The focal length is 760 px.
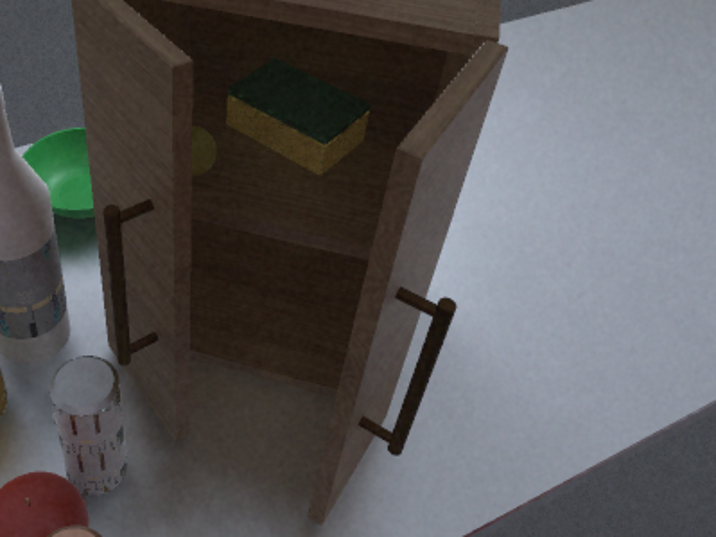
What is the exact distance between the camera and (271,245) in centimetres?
86.0

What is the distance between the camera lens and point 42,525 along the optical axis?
554 millimetres

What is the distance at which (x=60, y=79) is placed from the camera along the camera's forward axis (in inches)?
100.19

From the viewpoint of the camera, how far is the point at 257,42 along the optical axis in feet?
2.333

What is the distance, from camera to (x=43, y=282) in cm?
65.5

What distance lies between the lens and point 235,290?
80.8cm

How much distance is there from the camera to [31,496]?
1.846ft

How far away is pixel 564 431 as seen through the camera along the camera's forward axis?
0.782 m

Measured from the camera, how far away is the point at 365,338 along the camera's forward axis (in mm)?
486
